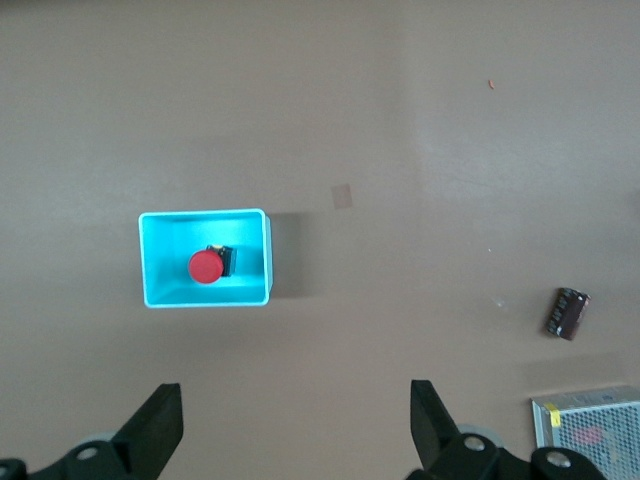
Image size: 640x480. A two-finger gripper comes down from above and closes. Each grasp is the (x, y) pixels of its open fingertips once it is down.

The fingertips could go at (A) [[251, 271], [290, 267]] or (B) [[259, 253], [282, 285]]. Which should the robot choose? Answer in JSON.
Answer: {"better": "A", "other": "slips"}

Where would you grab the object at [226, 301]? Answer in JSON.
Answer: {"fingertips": [[184, 277], [197, 318]]}

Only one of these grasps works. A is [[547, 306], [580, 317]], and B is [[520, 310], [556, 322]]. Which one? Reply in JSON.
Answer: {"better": "A", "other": "finger_hits_object"}

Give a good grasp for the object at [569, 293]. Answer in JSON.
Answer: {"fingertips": [[538, 302], [588, 322]]}

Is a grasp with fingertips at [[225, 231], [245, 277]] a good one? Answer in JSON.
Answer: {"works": false, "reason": "slips"}

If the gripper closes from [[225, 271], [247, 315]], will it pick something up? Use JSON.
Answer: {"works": false, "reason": "finger_hits_object"}

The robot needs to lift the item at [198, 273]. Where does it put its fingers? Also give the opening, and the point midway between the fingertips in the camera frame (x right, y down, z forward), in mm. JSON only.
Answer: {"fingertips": [[203, 240], [223, 286]], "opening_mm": 59, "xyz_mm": [-129, 22, 457]}

